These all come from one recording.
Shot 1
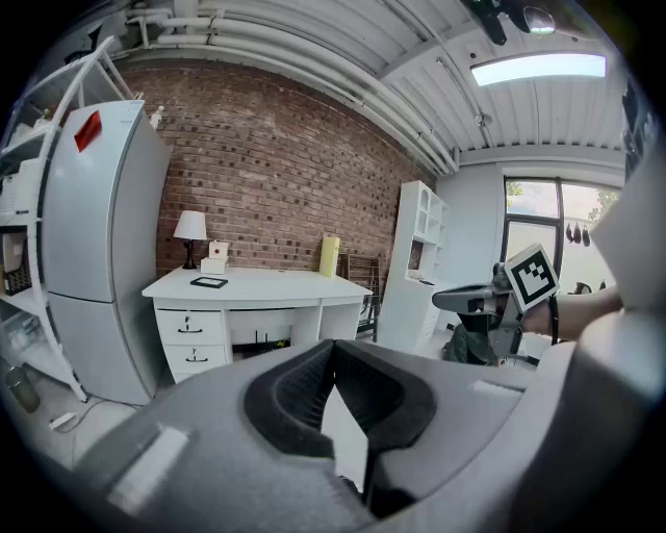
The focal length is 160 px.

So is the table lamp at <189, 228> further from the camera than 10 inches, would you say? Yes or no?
Yes
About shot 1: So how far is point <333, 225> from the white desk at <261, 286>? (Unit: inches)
Roughly 36.3 inches.
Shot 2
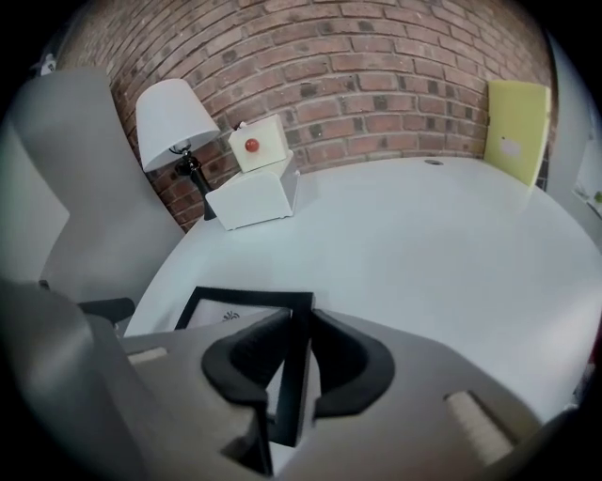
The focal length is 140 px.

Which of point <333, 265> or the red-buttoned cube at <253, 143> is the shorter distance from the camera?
Point <333, 265>, it seems.
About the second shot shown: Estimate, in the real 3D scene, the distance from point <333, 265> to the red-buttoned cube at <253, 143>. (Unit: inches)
That's roughly 11.3 inches.
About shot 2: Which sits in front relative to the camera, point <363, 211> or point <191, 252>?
Point <363, 211> is the nearer one.
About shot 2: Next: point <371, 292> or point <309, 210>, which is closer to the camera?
That's point <371, 292>.
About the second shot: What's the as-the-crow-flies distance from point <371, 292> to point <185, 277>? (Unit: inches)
They're about 11.0 inches apart.
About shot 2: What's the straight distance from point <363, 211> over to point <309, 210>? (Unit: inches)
It's about 3.6 inches.
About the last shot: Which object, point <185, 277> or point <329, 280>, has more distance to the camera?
Looks like point <185, 277>.
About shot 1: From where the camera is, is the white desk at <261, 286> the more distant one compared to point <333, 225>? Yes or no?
No
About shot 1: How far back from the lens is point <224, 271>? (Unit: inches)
It's 33.3 inches away.
